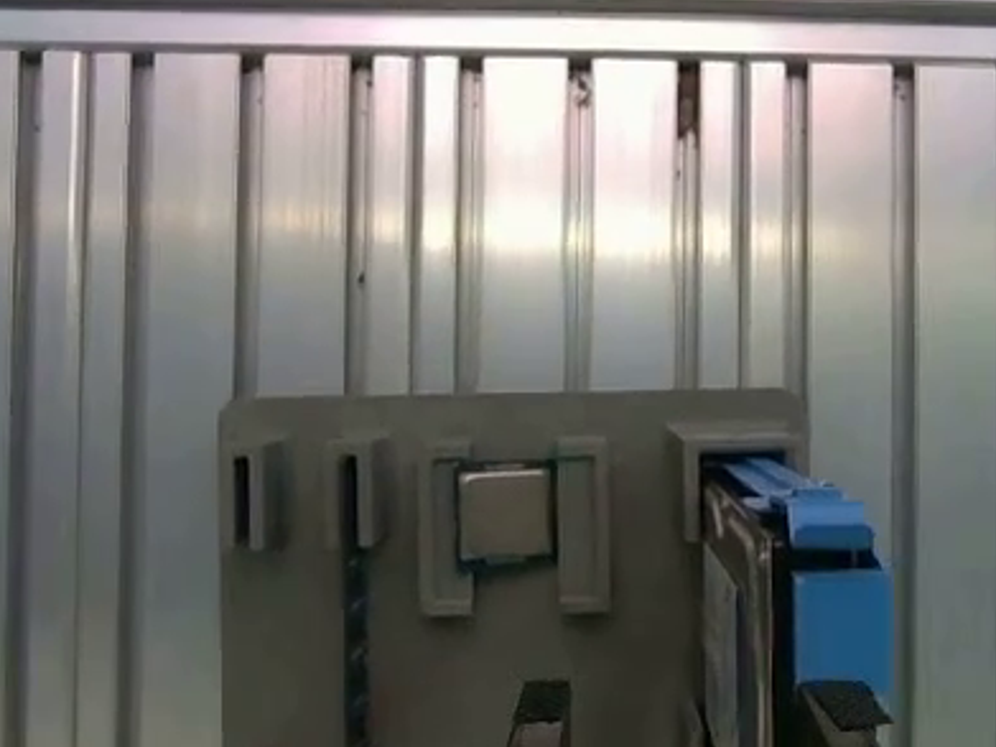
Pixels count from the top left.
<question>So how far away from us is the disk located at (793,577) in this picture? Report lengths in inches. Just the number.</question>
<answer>8.2</answer>
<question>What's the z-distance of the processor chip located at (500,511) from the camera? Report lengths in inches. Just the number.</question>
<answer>13.7</answer>
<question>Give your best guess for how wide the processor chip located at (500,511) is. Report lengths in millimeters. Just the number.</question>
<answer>31</answer>
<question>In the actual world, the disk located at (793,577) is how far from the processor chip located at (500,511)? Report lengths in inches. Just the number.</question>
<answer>6.3</answer>
